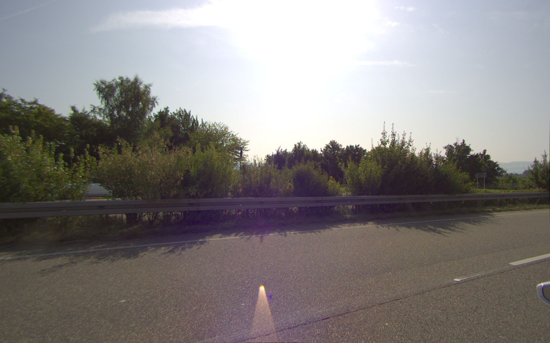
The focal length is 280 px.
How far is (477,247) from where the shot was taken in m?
6.01

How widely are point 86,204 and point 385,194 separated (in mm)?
9427

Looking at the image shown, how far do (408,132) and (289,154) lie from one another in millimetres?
50461

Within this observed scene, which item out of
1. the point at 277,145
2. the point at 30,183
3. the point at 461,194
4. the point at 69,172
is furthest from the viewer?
the point at 277,145

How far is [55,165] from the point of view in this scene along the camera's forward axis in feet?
21.7

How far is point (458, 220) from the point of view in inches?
379

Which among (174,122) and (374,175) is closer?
(374,175)

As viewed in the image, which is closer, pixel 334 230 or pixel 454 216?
pixel 334 230

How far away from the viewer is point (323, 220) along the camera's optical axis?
862 cm

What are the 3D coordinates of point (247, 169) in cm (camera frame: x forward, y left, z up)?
(900, 94, 12)

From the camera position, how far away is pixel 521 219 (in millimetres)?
10355

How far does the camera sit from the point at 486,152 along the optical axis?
5301 centimetres

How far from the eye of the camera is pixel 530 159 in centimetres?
1860

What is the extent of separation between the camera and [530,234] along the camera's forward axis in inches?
299

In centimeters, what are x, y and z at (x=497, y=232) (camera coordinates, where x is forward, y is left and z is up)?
(771, -601, -155)

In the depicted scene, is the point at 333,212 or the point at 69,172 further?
the point at 333,212

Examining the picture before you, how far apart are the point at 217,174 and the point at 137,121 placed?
23.4 metres

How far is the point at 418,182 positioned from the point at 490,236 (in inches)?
163

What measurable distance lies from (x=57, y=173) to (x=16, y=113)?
1949cm

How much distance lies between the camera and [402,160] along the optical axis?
11558 millimetres

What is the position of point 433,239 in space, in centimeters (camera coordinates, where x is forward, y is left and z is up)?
(657, -364, -149)

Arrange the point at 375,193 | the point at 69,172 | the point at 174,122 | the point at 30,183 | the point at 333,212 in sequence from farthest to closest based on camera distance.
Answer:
1. the point at 174,122
2. the point at 375,193
3. the point at 333,212
4. the point at 69,172
5. the point at 30,183

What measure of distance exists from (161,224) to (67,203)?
2.04 meters
